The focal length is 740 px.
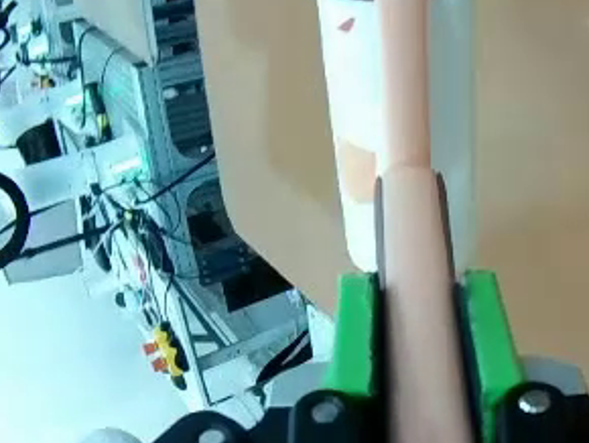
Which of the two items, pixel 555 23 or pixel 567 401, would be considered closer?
pixel 567 401

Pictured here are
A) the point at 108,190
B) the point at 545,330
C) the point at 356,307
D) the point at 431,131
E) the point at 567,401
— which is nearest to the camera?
the point at 567,401

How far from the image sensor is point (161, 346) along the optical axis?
6.838 feet

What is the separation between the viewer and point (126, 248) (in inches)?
93.16

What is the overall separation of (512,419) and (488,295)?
0.04m

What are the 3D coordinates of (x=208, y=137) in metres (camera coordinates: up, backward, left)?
(0.215, -1.909, 0.227)

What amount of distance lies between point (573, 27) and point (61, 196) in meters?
1.70

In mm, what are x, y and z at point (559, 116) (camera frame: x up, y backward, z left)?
(56, -375, -141)

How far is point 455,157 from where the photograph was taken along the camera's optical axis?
0.635 feet

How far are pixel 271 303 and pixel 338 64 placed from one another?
217.4 centimetres

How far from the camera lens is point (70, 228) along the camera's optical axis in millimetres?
2542

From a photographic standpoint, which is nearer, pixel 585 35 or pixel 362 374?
pixel 362 374

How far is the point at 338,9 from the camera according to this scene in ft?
0.56

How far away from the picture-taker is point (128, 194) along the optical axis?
1903 mm

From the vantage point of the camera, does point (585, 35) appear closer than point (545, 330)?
Yes

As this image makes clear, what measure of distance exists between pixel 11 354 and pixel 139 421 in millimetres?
782

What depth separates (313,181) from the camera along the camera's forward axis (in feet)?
2.29

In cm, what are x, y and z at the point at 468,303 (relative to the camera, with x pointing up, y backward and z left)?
(-1.7, -14.4, -3.4)

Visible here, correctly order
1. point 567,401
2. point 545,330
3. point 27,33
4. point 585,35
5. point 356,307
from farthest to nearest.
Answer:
1. point 27,33
2. point 545,330
3. point 585,35
4. point 356,307
5. point 567,401

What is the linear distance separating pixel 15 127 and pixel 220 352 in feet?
3.66

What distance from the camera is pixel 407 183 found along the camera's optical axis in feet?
0.55

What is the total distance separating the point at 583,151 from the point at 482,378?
0.28 m

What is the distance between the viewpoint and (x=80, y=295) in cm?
332.9
